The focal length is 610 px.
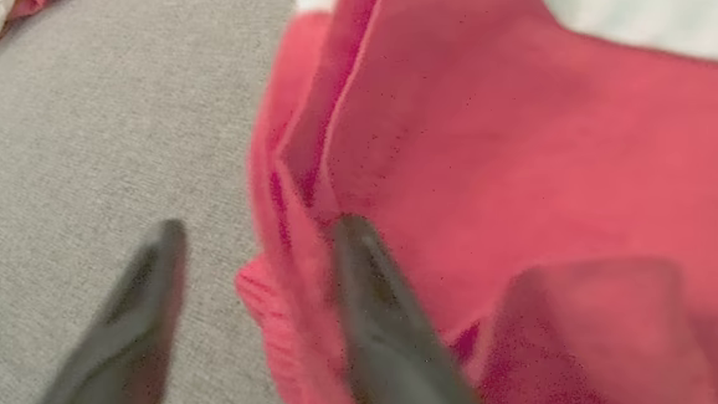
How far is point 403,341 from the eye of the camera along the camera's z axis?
0.083m

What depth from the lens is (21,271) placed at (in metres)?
0.238

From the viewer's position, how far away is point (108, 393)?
0.071 meters

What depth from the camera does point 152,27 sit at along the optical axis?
0.289 m

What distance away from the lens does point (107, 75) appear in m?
0.283

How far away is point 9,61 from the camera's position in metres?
0.344

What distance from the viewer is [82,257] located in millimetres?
226

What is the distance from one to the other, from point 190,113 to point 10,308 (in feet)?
0.357

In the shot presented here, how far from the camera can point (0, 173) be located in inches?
11.01

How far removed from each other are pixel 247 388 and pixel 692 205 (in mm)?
120

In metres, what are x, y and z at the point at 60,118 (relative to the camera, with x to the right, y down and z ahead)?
(-0.146, -0.041, 0.280)

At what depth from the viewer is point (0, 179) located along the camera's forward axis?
0.277m

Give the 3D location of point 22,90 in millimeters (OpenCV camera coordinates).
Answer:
(-187, -63, 315)

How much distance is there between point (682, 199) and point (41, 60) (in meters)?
0.316

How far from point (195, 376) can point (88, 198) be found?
0.103 meters

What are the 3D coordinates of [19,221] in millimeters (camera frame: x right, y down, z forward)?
(-152, 9, 254)
